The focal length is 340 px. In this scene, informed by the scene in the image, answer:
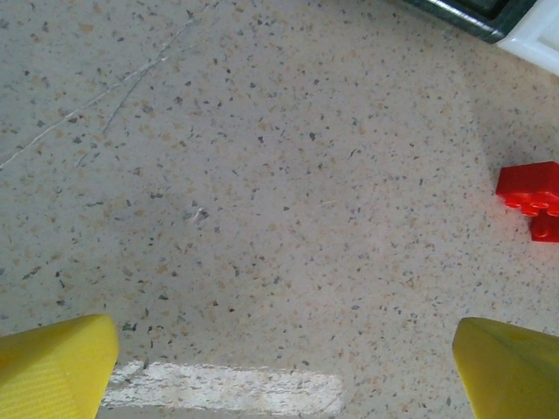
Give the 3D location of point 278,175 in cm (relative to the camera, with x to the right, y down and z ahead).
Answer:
(-0.1, -1.6, 16.7)

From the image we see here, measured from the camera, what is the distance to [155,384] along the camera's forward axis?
0.145 m

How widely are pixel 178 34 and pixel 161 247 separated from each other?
9.6cm

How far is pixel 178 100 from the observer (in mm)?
152

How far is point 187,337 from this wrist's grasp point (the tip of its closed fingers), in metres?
0.075

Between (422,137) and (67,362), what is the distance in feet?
0.644

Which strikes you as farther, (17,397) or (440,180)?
(440,180)

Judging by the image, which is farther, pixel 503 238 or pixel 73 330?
pixel 503 238

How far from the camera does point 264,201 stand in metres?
0.164

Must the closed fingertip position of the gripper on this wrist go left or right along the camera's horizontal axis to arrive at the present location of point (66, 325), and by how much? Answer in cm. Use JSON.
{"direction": "left", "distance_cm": 5.3}

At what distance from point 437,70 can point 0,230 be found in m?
0.235

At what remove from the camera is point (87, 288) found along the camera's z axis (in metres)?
0.137

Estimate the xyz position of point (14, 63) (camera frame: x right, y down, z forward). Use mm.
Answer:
(-103, -57, 131)

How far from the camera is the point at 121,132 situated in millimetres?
143

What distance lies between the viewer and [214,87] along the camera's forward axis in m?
0.158

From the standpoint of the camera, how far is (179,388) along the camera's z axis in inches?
5.85

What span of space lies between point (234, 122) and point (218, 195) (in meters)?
0.036

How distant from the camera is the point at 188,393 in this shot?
15.0 centimetres

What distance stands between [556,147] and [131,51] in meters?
0.281

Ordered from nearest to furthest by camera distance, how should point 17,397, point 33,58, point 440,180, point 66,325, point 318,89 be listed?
1. point 17,397
2. point 66,325
3. point 33,58
4. point 318,89
5. point 440,180

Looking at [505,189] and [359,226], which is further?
[505,189]

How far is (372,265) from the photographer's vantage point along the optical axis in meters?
0.185

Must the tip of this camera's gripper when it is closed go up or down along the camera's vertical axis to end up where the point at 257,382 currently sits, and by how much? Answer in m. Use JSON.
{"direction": "down", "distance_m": 0.048}

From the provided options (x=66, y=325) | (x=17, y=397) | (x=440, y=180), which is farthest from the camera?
(x=440, y=180)

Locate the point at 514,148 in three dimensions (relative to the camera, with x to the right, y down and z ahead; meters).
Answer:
(0.158, -0.041, 0.226)

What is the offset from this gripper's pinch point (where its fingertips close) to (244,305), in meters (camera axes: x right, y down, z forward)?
(-0.018, 0.011, 0.066)

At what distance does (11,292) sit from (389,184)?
0.594 ft
